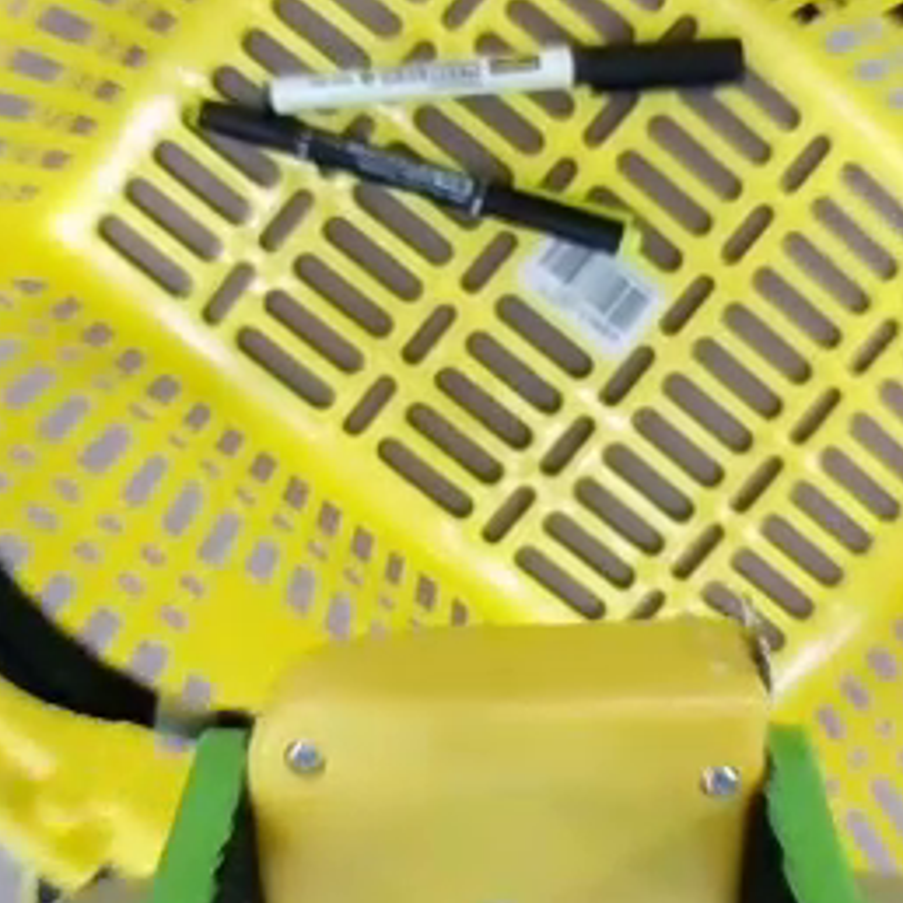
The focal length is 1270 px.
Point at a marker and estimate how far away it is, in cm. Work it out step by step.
Location: (222, 120)
Edge pixels: (194, 109), (619, 238)
Size in the image = √((619 − 194)² + (238 − 109)²) = 444 px
Physical size ≈ 12.7 cm
Depth = focal length × physical size ÷ size in the image = 1270 × 12.7 ÷ 444 = 36.3 cm
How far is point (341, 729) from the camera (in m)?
0.123
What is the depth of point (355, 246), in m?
0.370
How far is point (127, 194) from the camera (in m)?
0.363
